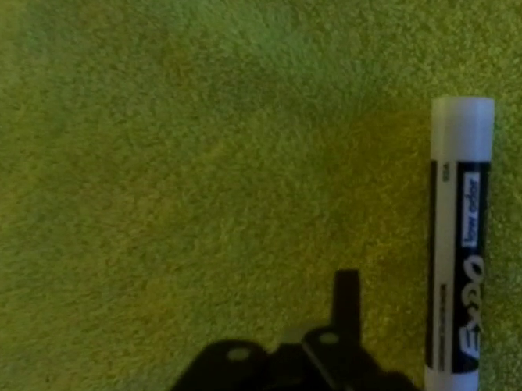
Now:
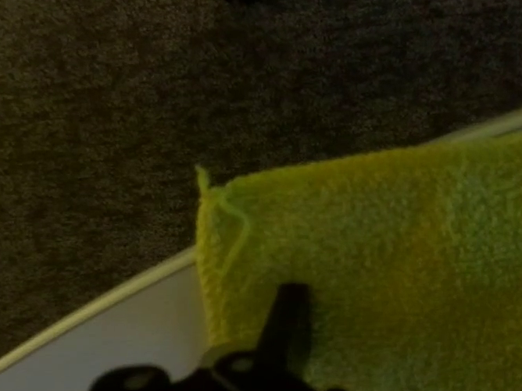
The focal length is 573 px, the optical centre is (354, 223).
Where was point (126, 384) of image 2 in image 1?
on the gripper
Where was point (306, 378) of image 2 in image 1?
on the gripper
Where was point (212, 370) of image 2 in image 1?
on the gripper
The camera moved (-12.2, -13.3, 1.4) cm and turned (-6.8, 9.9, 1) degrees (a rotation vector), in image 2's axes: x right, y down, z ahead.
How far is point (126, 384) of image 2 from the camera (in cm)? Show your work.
In image 1: it moves with the camera, so can't triangulate
Depth ≈ 10.4 cm
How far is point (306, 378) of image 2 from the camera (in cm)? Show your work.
In image 1: it moves with the camera, so can't triangulate
Depth ≈ 15.6 cm
